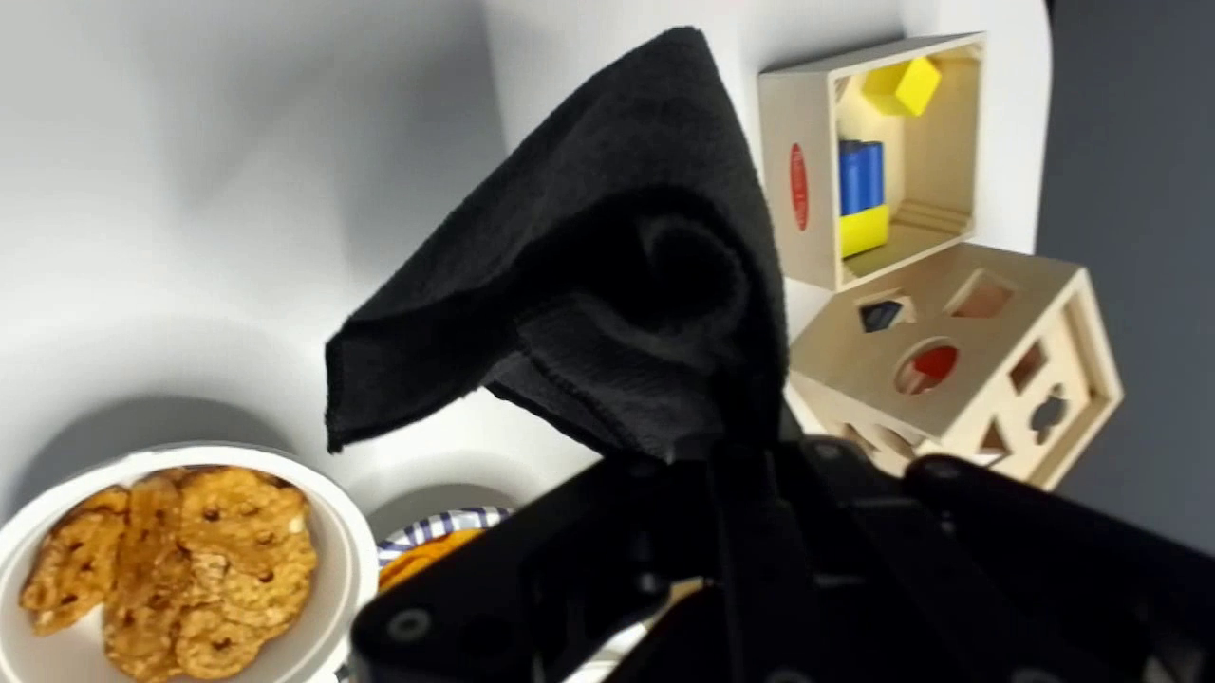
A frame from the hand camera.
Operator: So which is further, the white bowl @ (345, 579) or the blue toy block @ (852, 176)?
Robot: The blue toy block
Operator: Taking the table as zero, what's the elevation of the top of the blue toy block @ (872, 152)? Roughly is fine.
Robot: 35 millimeters
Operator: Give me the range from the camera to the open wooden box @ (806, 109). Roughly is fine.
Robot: 403 millimeters
